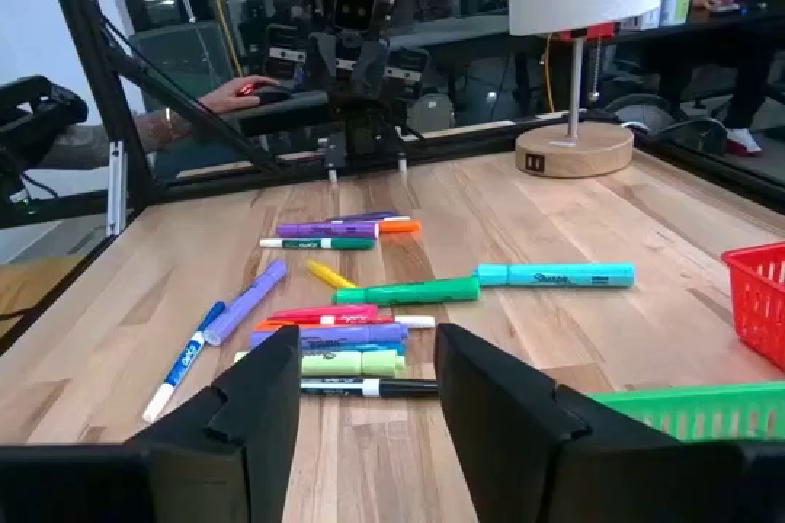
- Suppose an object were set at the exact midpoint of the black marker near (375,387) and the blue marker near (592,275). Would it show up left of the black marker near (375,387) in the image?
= no
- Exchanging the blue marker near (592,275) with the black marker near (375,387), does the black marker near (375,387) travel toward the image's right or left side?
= right
